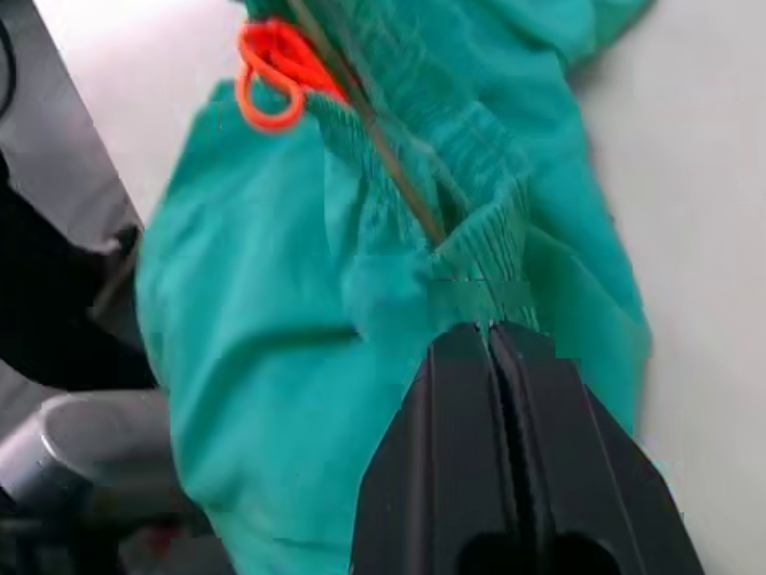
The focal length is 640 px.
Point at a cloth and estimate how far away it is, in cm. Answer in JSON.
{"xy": [296, 296], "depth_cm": 19.9}
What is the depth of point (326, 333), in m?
0.189
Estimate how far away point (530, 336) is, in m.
0.083
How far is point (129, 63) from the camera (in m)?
0.416
